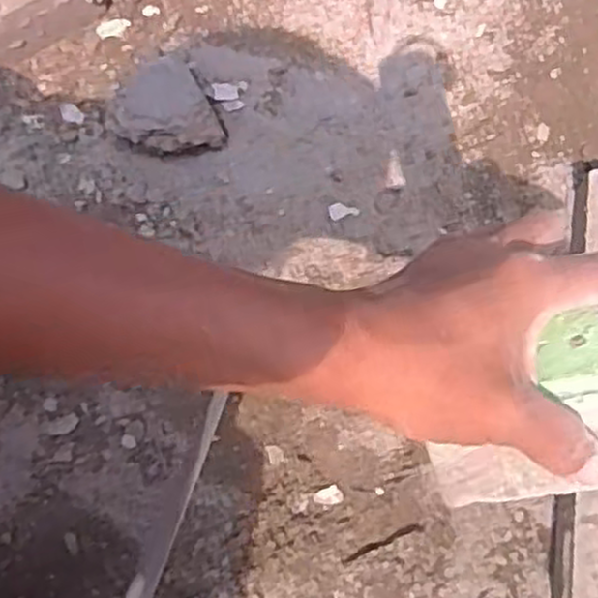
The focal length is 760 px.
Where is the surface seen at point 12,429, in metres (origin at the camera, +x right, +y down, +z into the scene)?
(-0.190, 0.085, 0.577)

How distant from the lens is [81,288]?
0.887ft

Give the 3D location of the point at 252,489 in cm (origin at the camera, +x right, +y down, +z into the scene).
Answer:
(-2.8, 12.8, 55.9)

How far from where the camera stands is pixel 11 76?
2.079 feet

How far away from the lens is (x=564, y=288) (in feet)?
0.949

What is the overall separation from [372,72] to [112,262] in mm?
404

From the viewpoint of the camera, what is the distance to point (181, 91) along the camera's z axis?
0.558m

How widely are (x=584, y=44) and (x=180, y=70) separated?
13.13 inches

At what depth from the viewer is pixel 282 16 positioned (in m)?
0.636

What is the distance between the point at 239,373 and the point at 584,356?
13.8 centimetres

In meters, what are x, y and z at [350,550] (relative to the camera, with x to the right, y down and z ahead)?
(0.038, 0.166, 0.535)

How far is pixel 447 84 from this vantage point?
60.3 centimetres

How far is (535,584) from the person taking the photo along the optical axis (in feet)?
1.661

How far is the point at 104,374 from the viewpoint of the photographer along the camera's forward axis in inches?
11.20

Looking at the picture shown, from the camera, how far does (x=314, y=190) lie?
0.588 m
